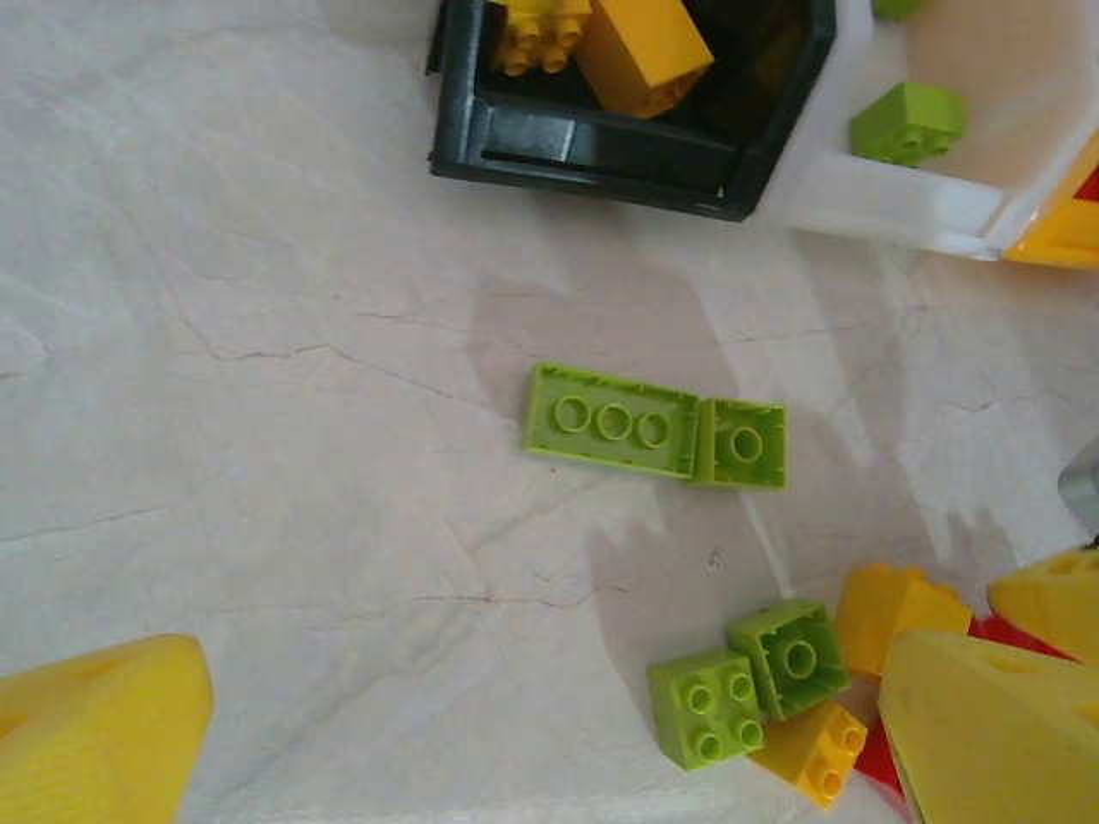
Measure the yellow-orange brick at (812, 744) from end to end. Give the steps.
Actual size ≈ 3.2 cm
Opposite edges: (787, 781), (840, 705)
Size in the image = √((840 − 787)² + (781 − 705)²) = 93 px
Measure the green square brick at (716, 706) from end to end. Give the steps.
Actual size ≈ 3.5 cm
Opposite edges: (656, 718), (755, 699)
Size in the image = √((755 − 656)² + (718 − 699)²) = 101 px
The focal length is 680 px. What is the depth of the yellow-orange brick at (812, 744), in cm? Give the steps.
Distance = focal length × actual size / size in the image = 680 × 3.2 / 93 = 23.4 cm
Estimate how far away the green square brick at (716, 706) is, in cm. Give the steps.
Distance = focal length × actual size / size in the image = 680 × 3.5 / 101 = 23.6 cm
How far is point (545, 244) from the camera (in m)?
0.258
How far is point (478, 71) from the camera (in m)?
0.203
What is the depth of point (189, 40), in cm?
23.1
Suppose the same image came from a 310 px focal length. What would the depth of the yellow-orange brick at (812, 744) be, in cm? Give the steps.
Distance = focal length × actual size / size in the image = 310 × 3.2 / 93 = 10.7 cm
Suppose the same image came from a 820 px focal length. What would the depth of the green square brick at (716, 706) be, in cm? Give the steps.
Distance = focal length × actual size / size in the image = 820 × 3.5 / 101 = 28.4 cm
